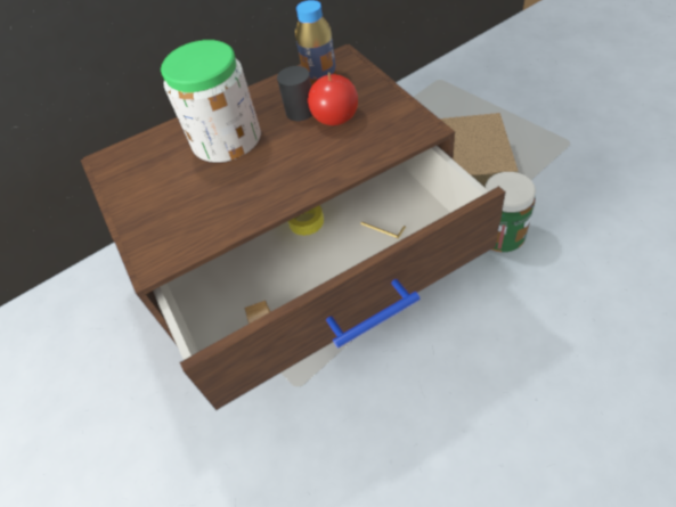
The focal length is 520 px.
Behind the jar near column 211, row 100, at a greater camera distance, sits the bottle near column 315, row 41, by 0.090 m.
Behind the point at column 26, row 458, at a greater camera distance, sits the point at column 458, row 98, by 0.345 m.
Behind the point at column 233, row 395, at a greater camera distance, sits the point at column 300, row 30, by 0.097 m.
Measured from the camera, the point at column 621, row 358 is 0.678 m away.
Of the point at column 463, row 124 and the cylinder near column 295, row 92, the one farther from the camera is the point at column 463, row 124.
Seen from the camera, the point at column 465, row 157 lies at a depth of 0.831 m.
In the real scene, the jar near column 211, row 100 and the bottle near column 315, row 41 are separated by 0.176 m, point to point.
